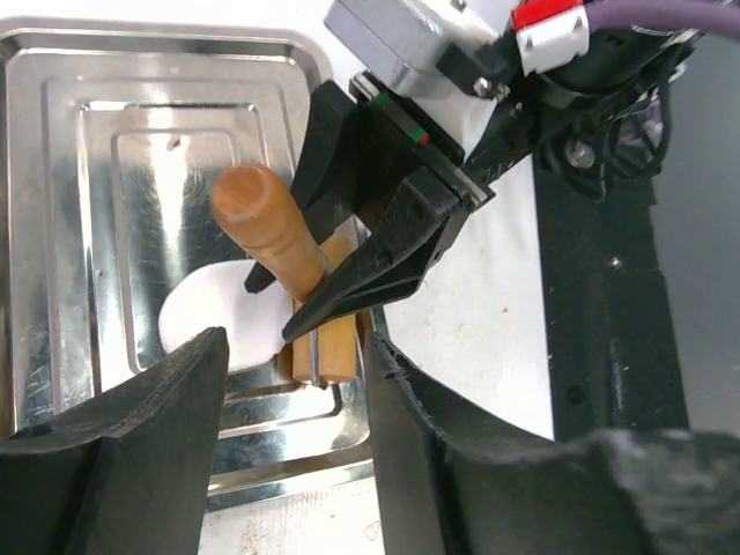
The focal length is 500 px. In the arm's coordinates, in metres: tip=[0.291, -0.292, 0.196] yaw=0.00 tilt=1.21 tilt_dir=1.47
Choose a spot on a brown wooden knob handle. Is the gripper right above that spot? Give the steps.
Brown wooden knob handle: pixel (254, 207)
Where the gripper would land: (228, 397)
Gap right in the picture ≈ -0.011 m (measured parallel to the ground, though from here the point appears right of the landing spot)
Gap up in the picture ≈ 0.053 m
Picture right, in the arm's axes = (cos(yaw), sin(yaw)) = (cos(0.00), sin(0.00)) = (1.000, 0.000)
Picture up, in the arm's axes = (-sin(yaw), cos(yaw)) = (0.000, 1.000)
Move = gap right × picture right + gap up × picture up = -0.011 × (1.000, 0.000) + 0.053 × (0.000, 1.000) = (-0.011, 0.053) m
Goal = tip + move = (0.291, -0.292) + (-0.011, 0.053) = (0.280, -0.239) m
Length of the move = √((-0.011)² + 0.053²) = 0.054 m
Lined up (within 0.02 m)? 0.054 ≥ 0.02, so no
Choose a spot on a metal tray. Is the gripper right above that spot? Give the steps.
Metal tray: pixel (121, 109)
Where the gripper would land: (228, 397)
Gap right in the picture ≈ -0.090 m
Gap up in the picture ≈ 0.204 m
Picture right, in the arm's axes = (cos(yaw), sin(yaw)) = (cos(0.00), sin(0.00)) = (1.000, 0.000)
Picture up, in the arm's axes = (-sin(yaw), cos(yaw)) = (0.000, 1.000)
Move = gap right × picture right + gap up × picture up = -0.090 × (1.000, 0.000) + 0.204 × (0.000, 1.000) = (-0.090, 0.204) m
Goal = tip + move = (0.291, -0.292) + (-0.090, 0.204) = (0.201, -0.088) m
Length of the move = √((-0.090)² + 0.204²) = 0.223 m
Lined up (within 0.02 m)? 0.223 ≥ 0.02, so no
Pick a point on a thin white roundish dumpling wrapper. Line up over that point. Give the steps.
Thin white roundish dumpling wrapper: pixel (211, 301)
Where the gripper would land: (228, 397)
Gap right in the picture ≈ -0.016 m
Gap up in the picture ≈ 0.063 m
Picture right, in the arm's axes = (cos(yaw), sin(yaw)) = (cos(0.00), sin(0.00)) = (1.000, 0.000)
Picture up, in the arm's axes = (-sin(yaw), cos(yaw)) = (0.000, 1.000)
Move = gap right × picture right + gap up × picture up = -0.016 × (1.000, 0.000) + 0.063 × (0.000, 1.000) = (-0.016, 0.063) m
Goal = tip + move = (0.291, -0.292) + (-0.016, 0.063) = (0.275, -0.229) m
Length of the move = √((-0.016)² + 0.063²) = 0.065 m
Lined up to begin with (within 0.02 m)? 0.065 ≥ 0.02, so no
